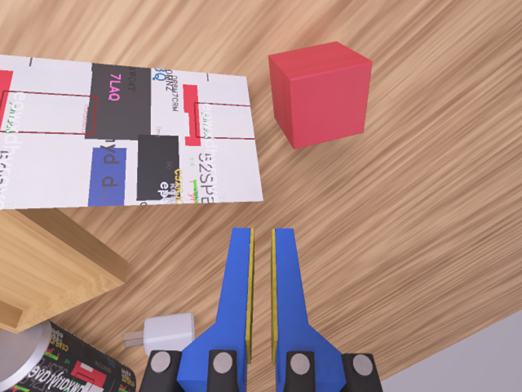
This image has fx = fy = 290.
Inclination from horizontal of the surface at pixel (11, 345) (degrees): 90°
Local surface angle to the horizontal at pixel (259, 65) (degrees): 0°
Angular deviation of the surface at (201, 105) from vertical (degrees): 29°
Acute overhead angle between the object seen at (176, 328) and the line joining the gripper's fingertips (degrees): 9°
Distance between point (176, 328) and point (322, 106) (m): 0.234 m
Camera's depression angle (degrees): 48°
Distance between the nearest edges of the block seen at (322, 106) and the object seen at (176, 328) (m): 0.205 m
